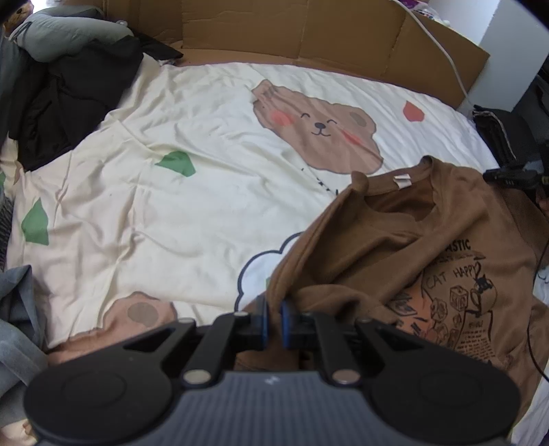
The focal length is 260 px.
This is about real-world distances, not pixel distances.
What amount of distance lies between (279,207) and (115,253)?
0.18 metres

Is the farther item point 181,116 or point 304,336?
point 181,116

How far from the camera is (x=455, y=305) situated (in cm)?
21.7

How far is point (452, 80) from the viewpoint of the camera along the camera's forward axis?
1.348 ft

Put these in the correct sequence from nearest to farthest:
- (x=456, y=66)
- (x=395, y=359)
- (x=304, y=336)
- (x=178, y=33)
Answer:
(x=395, y=359), (x=304, y=336), (x=456, y=66), (x=178, y=33)

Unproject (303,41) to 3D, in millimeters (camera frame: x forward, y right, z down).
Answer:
(444, 63, -454)

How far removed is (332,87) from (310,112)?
0.388 feet

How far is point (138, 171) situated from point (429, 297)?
14.36 inches

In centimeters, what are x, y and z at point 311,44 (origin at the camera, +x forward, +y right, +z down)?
(44.7, 8.1, -45.0)

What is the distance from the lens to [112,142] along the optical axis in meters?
0.28

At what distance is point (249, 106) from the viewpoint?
34.0 cm

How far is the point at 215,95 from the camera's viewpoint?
35.1 centimetres

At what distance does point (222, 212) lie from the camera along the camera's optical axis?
0.26 m

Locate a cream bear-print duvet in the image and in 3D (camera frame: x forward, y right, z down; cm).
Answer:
[213, 191], at (27.2, -7.0, -5.4)

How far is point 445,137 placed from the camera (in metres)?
0.40

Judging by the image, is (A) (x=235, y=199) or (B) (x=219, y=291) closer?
(B) (x=219, y=291)

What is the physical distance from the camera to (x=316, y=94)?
38.5 centimetres

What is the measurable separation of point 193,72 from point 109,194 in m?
0.29
